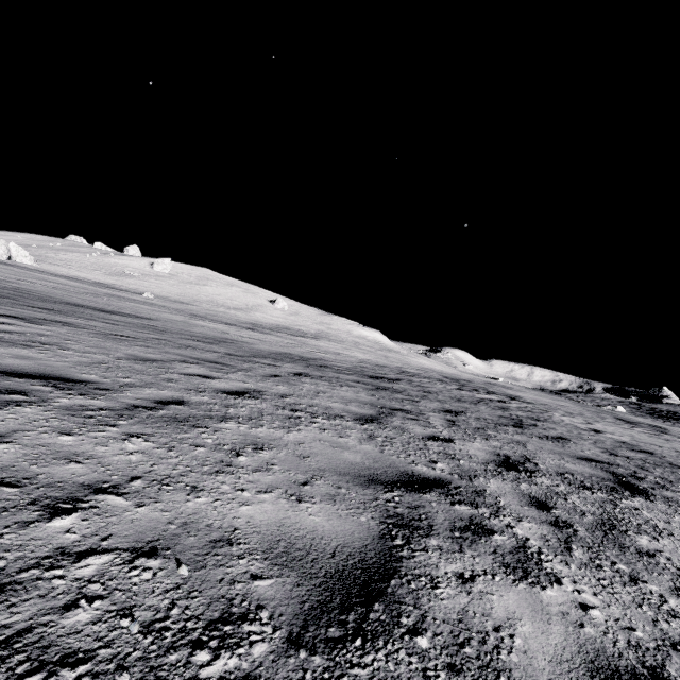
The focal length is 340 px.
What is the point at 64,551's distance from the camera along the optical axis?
4.64 ft

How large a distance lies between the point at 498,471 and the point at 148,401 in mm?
4331

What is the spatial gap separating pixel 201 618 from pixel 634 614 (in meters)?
2.38

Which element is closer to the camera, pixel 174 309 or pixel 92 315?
pixel 92 315

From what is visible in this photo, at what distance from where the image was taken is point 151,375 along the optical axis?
504 centimetres

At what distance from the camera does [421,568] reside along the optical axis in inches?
74.9

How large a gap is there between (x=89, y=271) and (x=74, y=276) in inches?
399

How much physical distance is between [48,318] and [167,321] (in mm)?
9529

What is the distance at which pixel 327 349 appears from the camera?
98.9ft

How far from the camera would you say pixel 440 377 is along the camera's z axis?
29953 mm

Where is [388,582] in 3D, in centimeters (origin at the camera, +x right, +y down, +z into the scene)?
(24, 123, 172)

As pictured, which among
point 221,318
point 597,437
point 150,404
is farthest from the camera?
point 221,318

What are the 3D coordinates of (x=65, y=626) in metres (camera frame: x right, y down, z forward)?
(-0.90, 0.94, 1.12)

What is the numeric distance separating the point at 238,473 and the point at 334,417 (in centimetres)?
277

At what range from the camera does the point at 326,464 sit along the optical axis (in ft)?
10.3

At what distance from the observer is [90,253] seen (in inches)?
2670

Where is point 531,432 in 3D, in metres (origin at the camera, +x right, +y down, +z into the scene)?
(4.91, 2.38, 8.70)

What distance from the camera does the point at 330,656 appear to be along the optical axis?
4.08 ft

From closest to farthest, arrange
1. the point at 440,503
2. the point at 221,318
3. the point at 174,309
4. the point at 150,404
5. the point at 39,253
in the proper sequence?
the point at 440,503 → the point at 150,404 → the point at 174,309 → the point at 221,318 → the point at 39,253

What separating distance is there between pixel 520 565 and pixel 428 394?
405 inches

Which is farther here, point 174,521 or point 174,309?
point 174,309

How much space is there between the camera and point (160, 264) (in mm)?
67750

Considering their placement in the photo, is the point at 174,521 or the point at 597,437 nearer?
the point at 174,521
